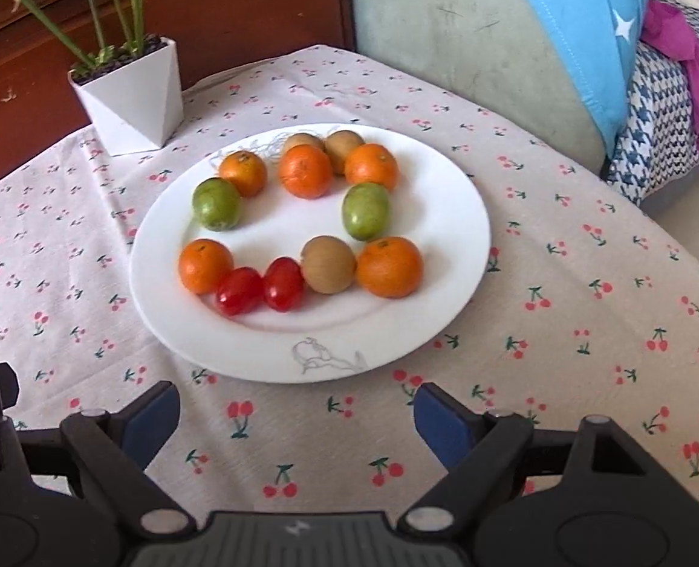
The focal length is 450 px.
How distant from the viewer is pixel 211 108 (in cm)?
38.5

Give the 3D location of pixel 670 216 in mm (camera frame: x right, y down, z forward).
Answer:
(623, -126, 700)

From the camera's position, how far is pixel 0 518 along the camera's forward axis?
43mm

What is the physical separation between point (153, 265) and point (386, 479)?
164 mm

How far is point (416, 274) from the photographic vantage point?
20.3 cm

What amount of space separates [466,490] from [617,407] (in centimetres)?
15.7

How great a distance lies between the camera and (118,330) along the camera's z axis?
22.1cm

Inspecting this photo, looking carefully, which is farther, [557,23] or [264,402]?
[557,23]

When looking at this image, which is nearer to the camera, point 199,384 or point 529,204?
point 199,384

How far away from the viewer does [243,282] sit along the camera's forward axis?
0.690 feet

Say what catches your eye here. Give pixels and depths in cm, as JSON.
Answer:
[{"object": "cherry-print tablecloth", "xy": [575, 337], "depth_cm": 20.2}, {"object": "white plate", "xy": [448, 234], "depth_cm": 23.5}]

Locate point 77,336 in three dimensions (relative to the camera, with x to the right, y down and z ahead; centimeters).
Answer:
(-15.1, 3.0, 21.8)

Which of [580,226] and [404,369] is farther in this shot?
[580,226]

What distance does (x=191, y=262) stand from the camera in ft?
0.70

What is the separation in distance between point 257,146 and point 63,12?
22.7 centimetres

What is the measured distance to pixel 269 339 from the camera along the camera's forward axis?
20.0 centimetres

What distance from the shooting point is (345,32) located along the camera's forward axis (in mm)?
472

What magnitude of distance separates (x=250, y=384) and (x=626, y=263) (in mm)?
216
